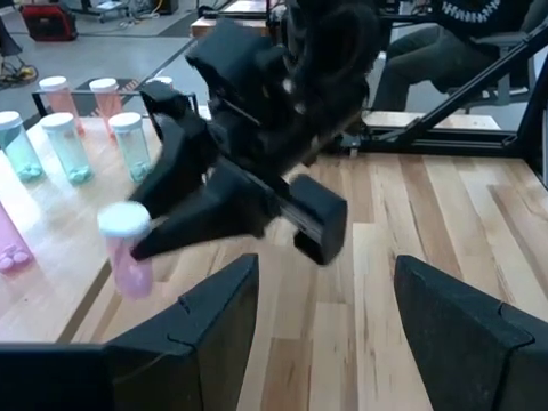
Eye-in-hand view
Question: how far between the spot at pixel [23, 30] and the spot at pixel [16, 41]
In cm, please.
Answer: About 28.7 cm, straight-line.

Question: Camera-to-spot at pixel [91, 34] range? In cm, please.
Answer: Roughly 470.8 cm.

Question: is the spot at pixel [19, 247] more distant from the lens than the spot at pixel [126, 126]
Reply YES or NO.
Answer: NO.

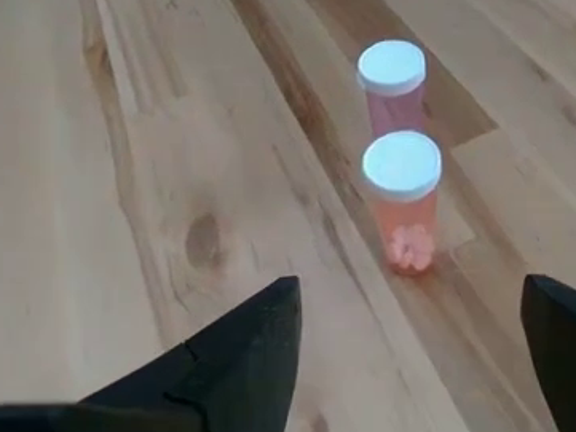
Question: how far between the spot at pixel [380, 354] and the spot at pixel [380, 94]
In cm, please.
Answer: About 10.1 cm, straight-line.

Question: Camera-to-spot at pixel [380, 354] range? In cm, please.
Answer: Roughly 19.7 cm.

Question: is the spot at pixel [313, 365] more distant from the lens than the spot at pixel [278, 158]
Reply YES or NO.
Answer: NO.

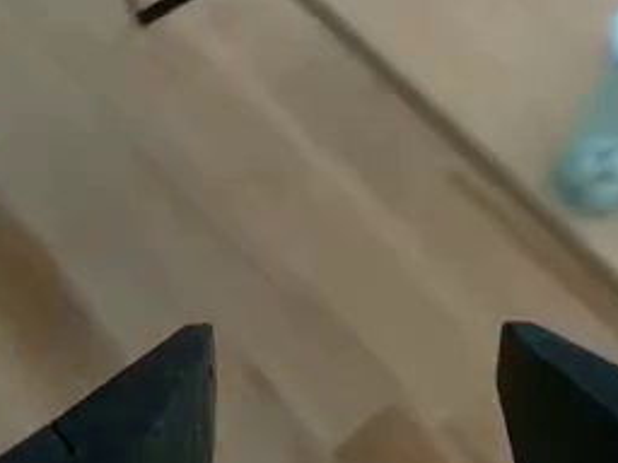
Question: how far between the spot at pixel [61, 285] and the spot at pixel [290, 211]
In cm, please.
Answer: About 11.6 cm, straight-line.

Question: Camera-to-spot at pixel [254, 20] range? In cm, please.
Answer: Roughly 44.8 cm.

Question: is the spot at pixel [582, 83] more distant from the lens than the spot at pixel [61, 285]
Reply YES or NO.
Answer: NO.

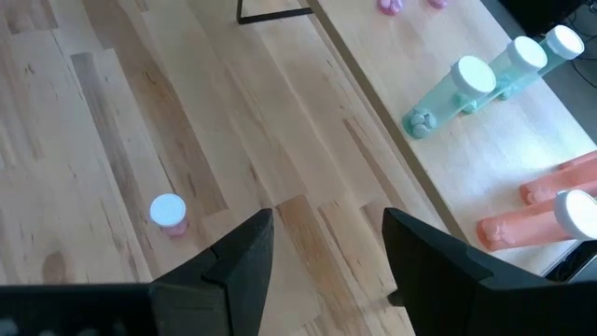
Question: how far between the spot at pixel [59, 146] and the spot at pixel [119, 287]
In cm, please.
Answer: About 33.7 cm, straight-line.

Question: Camera-to-spot at pixel [254, 199] range? In cm, please.
Answer: Roughly 32.6 cm.

Question: is the spot at pixel [362, 164] more distant from the lens than the spot at pixel [48, 181]
Reply YES or NO.
Answer: YES.

